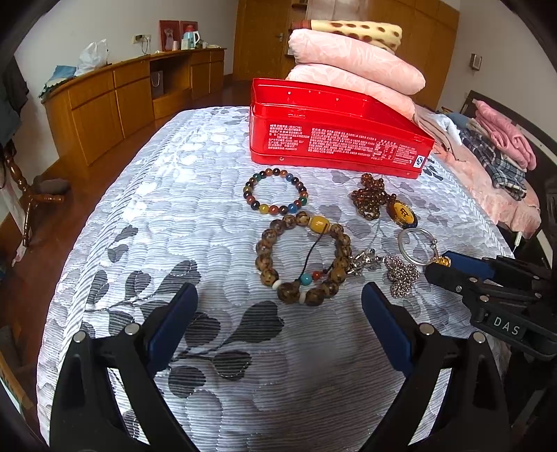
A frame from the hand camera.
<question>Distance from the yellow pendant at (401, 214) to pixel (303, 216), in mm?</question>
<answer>Estimated: 110mm.</answer>
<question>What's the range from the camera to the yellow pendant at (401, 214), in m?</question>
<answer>Maybe 0.195m.</answer>
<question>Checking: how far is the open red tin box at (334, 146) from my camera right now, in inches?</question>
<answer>8.8in, roughly.</answer>
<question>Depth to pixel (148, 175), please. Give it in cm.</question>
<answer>Around 20.0cm.</answer>
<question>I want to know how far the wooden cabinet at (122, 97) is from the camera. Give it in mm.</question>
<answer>About 981mm from the camera.</answer>
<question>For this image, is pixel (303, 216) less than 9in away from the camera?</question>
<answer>yep</answer>
